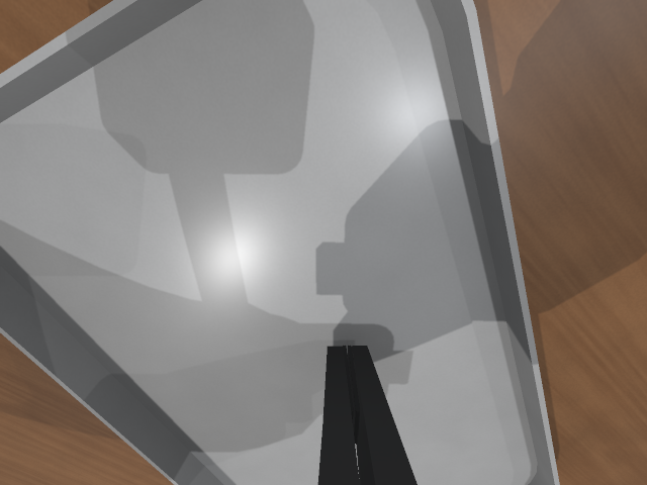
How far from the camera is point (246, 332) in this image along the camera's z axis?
0.384 ft

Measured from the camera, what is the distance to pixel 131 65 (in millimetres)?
78

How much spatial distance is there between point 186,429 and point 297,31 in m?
0.17

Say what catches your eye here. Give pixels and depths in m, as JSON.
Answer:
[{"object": "tray", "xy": [271, 234], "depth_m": 0.099}]

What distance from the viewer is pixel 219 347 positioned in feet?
0.40

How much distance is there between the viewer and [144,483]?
17.1 cm

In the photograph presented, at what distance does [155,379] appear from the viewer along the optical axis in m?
0.13

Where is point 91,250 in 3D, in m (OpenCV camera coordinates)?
(-0.082, 0.003, 0.102)

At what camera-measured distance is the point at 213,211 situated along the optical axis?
9.5cm

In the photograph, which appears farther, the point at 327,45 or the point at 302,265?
the point at 302,265

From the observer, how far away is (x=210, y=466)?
157mm

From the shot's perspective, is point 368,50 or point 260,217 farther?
point 260,217

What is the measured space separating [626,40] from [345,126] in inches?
3.02

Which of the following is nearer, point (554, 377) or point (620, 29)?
point (620, 29)

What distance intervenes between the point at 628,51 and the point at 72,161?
0.16 m

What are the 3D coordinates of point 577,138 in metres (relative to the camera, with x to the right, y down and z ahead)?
(0.076, -0.031, 0.087)

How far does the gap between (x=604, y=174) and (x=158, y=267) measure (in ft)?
0.50

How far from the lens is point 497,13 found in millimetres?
74
